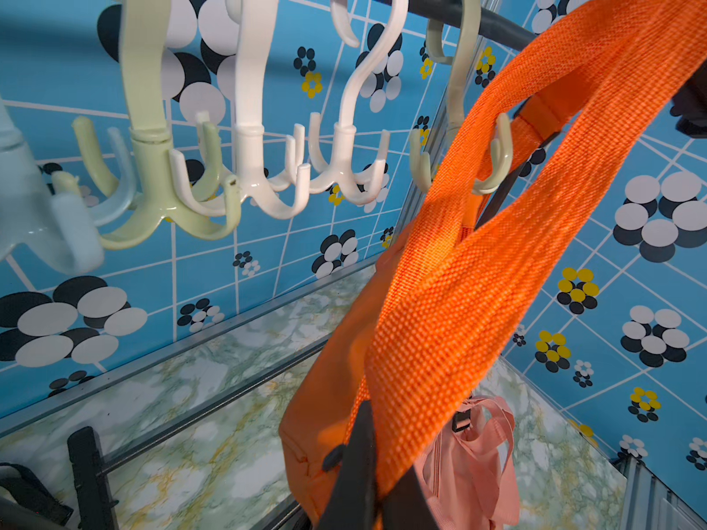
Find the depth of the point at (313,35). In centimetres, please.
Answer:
~41.5 centimetres.
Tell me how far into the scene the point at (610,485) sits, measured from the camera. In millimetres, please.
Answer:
~577 millimetres.
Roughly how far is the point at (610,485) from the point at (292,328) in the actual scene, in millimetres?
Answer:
~702 millimetres.
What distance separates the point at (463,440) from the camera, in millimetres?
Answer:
~512 millimetres.
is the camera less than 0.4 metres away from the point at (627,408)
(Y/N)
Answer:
N.
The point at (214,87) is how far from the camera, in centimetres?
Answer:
~38.3 centimetres.
